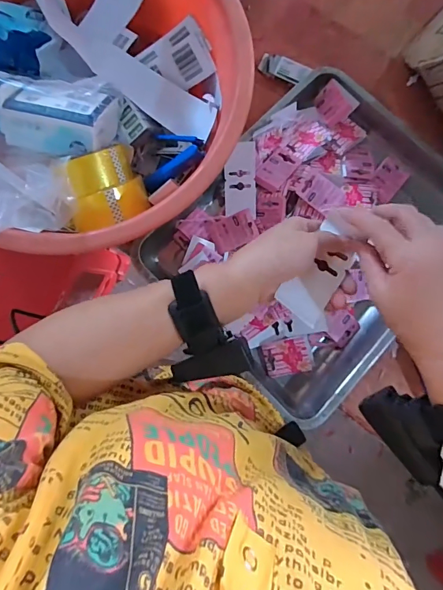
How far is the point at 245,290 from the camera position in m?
0.36

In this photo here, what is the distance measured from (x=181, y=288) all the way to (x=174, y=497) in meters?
0.16

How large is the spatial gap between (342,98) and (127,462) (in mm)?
578

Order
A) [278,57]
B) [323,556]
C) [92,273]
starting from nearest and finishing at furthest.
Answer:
1. [323,556]
2. [278,57]
3. [92,273]

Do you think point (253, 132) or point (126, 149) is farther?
point (253, 132)

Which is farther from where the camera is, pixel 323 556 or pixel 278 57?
pixel 278 57

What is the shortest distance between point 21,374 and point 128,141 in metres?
0.36

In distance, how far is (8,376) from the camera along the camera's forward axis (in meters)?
0.28

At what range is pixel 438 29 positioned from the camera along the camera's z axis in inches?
24.53

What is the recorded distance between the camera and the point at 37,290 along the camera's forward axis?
2.854 feet

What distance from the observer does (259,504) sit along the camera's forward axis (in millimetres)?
267

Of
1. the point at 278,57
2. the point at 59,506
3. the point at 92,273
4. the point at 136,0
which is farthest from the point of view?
the point at 92,273

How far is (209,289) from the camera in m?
0.35

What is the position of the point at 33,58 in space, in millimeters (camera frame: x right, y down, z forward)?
(-254, -318, 472)

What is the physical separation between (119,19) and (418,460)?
62.3 centimetres

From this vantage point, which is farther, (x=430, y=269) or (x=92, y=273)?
(x=92, y=273)

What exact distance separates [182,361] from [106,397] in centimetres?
8.5

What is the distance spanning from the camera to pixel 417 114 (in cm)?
66.0

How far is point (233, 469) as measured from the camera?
29.6 centimetres

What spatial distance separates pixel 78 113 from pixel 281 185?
11.72 inches

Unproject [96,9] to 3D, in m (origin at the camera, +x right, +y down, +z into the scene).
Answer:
(-0.179, -0.407, 0.497)

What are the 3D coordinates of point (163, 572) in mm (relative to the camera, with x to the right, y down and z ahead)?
(-28, 123, 203)

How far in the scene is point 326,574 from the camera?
0.824 feet
